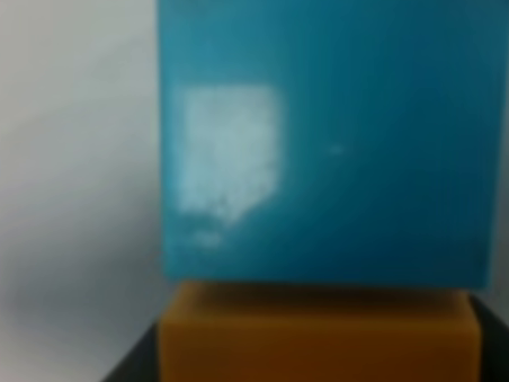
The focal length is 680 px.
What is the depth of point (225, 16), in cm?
8.4
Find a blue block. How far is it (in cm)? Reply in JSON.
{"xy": [336, 71], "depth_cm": 8.4}
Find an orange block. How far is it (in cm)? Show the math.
Location: (258, 357)
Endpoints: (160, 356), (480, 356)
Apparent span = 480 - 160 = 320 px
True span ≈ 4.5 cm
Distance from the camera = focal length * true span / apparent span = 680 * 4.5 / 320 = 9.6 cm
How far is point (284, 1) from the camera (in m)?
0.08
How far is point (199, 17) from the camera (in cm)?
8.4
